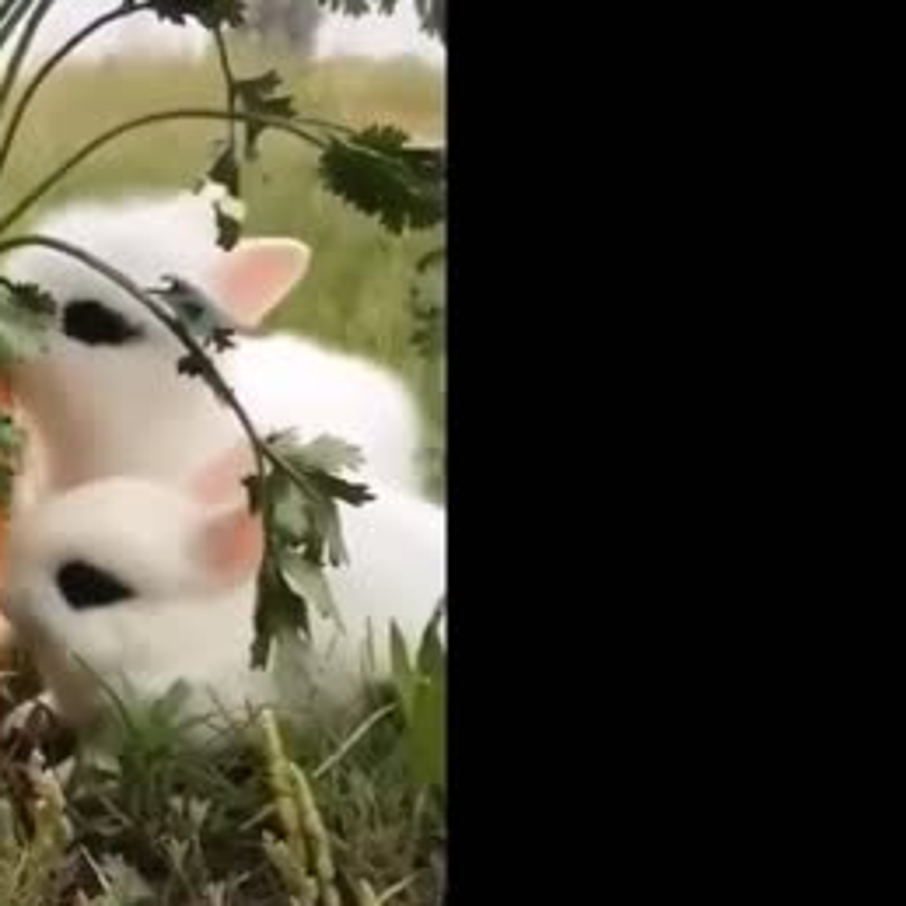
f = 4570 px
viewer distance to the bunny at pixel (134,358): 1.5 m
